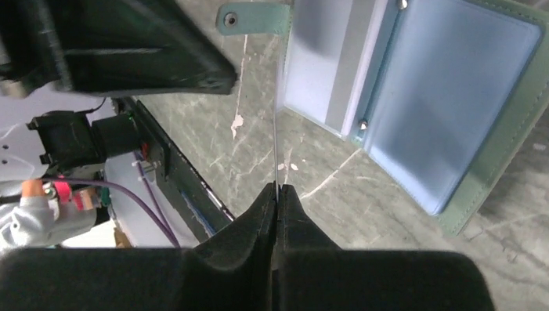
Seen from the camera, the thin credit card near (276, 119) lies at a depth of 28.0 cm.
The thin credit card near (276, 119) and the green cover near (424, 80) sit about 14.5 cm from each other.
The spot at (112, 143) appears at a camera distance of 52.5 cm.
